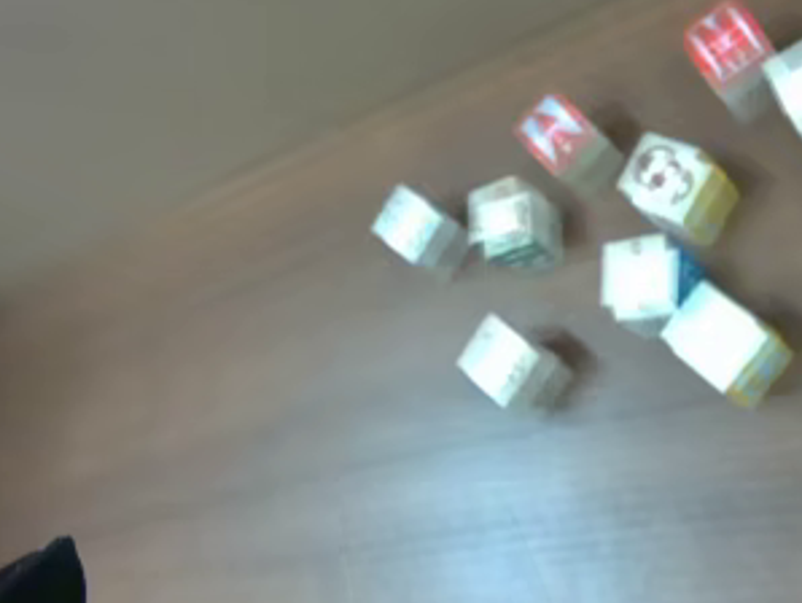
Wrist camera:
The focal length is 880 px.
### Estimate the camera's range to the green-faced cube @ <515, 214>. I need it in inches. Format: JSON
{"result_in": 16.8}

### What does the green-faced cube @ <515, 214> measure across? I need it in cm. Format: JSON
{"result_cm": 4.5}

